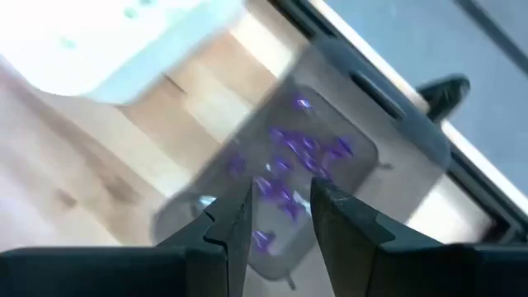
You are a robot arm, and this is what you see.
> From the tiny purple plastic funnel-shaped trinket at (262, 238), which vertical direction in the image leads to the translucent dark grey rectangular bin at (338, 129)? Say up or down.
up
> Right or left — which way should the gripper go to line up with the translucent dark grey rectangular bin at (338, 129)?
right
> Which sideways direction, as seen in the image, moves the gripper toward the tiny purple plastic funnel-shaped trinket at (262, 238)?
left
